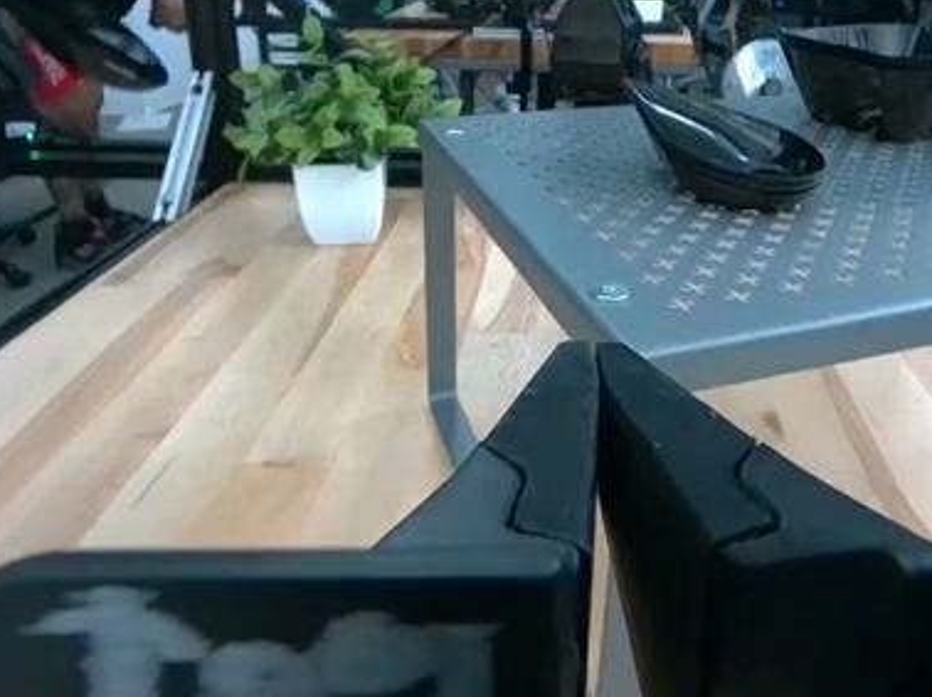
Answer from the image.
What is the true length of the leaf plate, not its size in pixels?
about 6.1 centimeters
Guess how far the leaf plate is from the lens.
about 26.3 centimeters
